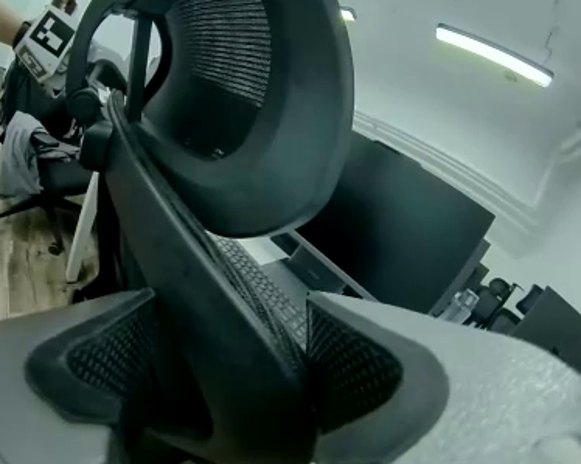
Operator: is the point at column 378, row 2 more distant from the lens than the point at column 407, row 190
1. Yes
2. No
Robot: 1. Yes
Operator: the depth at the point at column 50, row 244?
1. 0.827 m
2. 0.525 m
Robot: 1. 0.827 m
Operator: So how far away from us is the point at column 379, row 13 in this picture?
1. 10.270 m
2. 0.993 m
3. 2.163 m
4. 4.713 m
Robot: 3. 2.163 m
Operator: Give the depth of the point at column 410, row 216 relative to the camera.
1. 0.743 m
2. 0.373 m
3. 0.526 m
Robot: 3. 0.526 m
